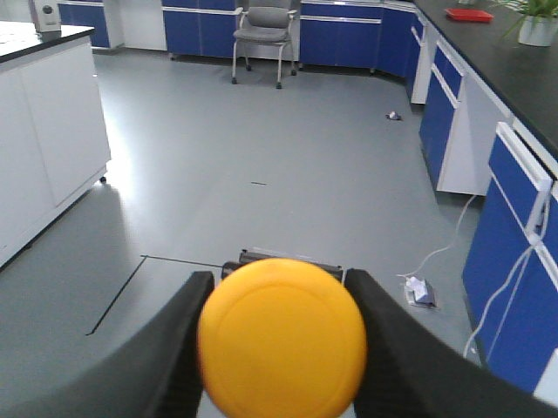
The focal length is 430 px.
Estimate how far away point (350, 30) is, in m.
4.33
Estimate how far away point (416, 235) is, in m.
2.00
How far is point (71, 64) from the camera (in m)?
1.91
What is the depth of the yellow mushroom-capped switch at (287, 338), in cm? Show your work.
True size ≈ 3.7 cm
Opposite edges: (198, 338), (365, 338)
Size in pixels = 365 - 198 = 167 px
Depth = focal length * true size / size in pixels = 430 * 3.7 / 167 = 9.5 cm
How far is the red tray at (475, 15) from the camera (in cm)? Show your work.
True size ≈ 26.7 cm
Opposite edges: (448, 15), (492, 15)
Size in pixels = 492 - 448 = 44 px
Depth = focal length * true size / size in pixels = 430 * 26.7 / 44 = 260.9 cm
